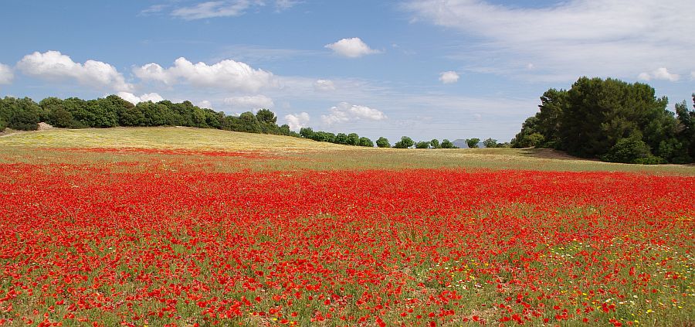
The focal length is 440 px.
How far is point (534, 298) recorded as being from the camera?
7.34 m

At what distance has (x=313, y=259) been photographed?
9.46 metres

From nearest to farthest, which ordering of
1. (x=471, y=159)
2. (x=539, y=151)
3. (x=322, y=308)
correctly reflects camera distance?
(x=322, y=308) → (x=471, y=159) → (x=539, y=151)

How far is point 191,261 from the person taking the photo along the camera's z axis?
9273 millimetres

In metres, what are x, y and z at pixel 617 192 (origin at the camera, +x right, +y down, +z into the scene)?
(12.87, 1.40, 20.88)

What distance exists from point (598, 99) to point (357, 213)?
63.8 metres

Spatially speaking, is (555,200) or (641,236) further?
(555,200)

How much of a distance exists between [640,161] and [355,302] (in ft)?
209

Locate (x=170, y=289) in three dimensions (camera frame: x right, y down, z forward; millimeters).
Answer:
(-3006, 2135, 7426)

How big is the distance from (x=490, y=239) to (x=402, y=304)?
5180mm

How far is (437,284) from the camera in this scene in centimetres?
821

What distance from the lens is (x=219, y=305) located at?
22.7 ft

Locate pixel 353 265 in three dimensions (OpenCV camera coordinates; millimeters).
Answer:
(120, 2119, 9102)

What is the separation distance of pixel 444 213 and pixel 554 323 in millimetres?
8153

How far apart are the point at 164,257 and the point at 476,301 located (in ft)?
21.3

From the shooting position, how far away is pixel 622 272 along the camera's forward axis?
885 centimetres

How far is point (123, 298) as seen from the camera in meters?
7.25

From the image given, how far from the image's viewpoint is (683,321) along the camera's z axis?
6324 mm

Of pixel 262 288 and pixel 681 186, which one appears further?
pixel 681 186

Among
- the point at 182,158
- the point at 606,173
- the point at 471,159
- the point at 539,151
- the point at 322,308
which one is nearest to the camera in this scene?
the point at 322,308

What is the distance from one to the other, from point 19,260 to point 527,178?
25966 mm

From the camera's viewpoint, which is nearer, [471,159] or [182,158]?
[182,158]

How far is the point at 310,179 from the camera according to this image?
2464 centimetres
